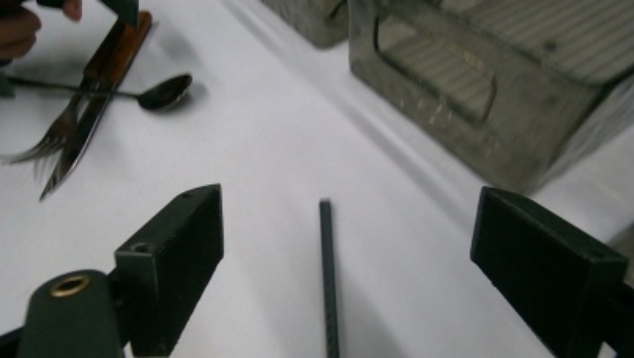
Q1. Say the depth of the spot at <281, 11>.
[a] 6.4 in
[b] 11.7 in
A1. [b] 11.7 in

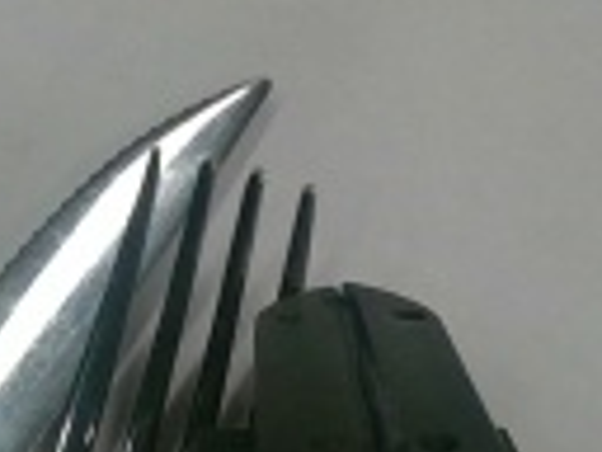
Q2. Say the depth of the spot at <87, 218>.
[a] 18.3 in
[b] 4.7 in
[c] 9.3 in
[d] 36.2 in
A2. [b] 4.7 in

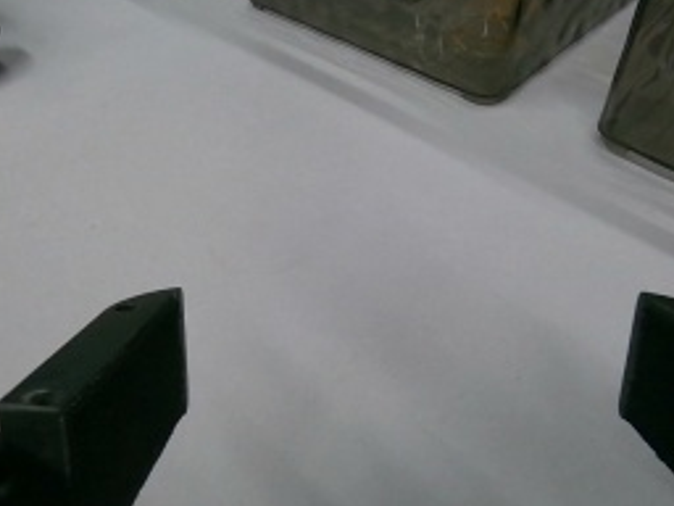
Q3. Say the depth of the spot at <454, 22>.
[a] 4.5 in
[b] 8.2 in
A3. [b] 8.2 in

